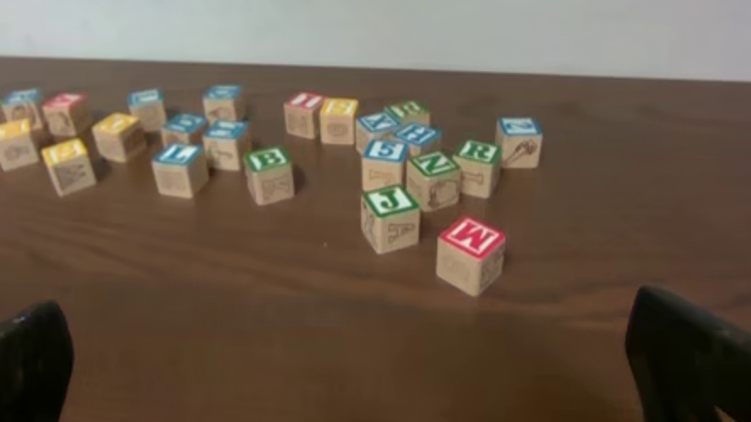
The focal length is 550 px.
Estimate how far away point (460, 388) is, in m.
0.27
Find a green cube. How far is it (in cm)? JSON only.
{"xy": [389, 216], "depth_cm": 34.6}
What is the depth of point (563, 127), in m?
0.49
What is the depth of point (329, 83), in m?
0.60
